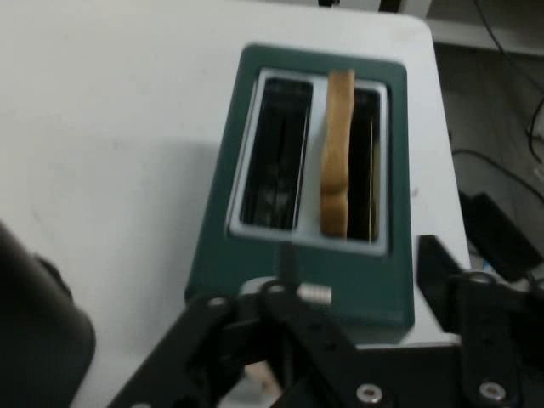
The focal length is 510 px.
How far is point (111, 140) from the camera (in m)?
0.519
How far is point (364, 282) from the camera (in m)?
0.279
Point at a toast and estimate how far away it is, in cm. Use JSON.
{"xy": [338, 153], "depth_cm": 27.0}
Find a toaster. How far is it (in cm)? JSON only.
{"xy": [314, 170], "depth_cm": 31.9}
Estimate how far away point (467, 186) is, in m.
1.246
